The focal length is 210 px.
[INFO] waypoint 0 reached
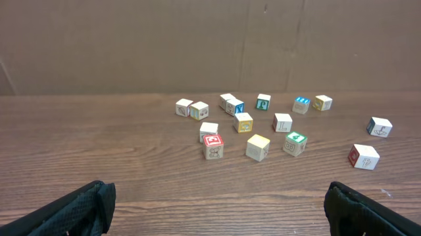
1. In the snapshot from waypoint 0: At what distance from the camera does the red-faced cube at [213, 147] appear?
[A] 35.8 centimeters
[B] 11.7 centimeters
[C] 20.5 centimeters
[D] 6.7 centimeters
[A] 35.8 centimeters
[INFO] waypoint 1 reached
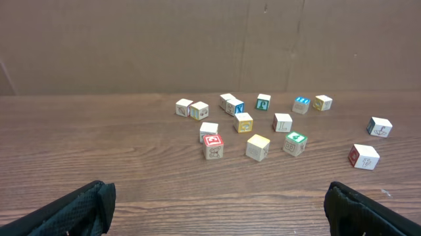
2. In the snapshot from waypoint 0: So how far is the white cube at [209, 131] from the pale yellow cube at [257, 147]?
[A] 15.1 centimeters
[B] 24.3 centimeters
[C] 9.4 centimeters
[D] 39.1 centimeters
[C] 9.4 centimeters
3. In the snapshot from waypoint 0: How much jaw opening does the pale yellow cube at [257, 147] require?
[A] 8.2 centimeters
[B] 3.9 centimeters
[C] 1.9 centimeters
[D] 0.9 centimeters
[B] 3.9 centimeters
